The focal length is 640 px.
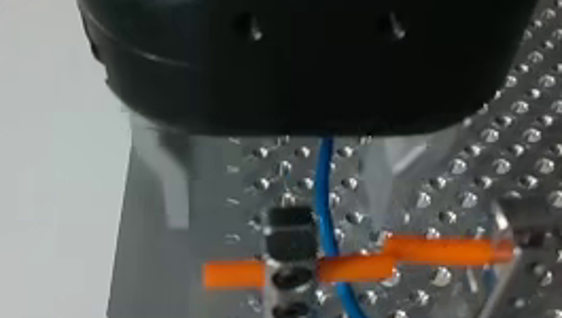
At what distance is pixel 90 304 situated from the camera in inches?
10.22

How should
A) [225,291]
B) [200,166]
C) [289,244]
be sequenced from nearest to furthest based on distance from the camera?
[289,244], [225,291], [200,166]

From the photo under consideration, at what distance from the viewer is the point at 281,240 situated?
69 millimetres

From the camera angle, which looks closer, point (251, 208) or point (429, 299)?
point (429, 299)

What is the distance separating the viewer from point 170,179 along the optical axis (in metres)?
0.294

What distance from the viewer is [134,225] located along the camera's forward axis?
275 millimetres

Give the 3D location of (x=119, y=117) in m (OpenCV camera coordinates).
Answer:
(-0.088, -0.023, 0.348)

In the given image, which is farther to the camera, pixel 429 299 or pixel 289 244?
pixel 429 299

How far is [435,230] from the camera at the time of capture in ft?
0.914

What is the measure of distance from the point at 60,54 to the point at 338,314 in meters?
0.243

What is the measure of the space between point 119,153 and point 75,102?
0.052 meters

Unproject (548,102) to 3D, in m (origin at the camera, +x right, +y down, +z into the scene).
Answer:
(0.135, -0.028, 0.338)

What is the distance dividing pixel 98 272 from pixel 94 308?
19 millimetres

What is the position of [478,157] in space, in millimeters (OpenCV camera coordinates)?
(92, 0, 309)

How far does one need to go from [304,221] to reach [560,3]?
1.257ft

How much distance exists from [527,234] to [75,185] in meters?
0.273

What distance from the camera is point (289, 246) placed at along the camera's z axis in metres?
0.068

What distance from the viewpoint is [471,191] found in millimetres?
294

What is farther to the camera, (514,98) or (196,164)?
(514,98)

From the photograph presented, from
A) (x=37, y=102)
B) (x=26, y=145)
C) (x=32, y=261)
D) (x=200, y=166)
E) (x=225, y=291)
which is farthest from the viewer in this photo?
(x=37, y=102)

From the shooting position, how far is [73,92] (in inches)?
14.34

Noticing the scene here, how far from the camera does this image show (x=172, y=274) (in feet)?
0.849

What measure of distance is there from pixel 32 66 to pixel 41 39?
1.10 inches
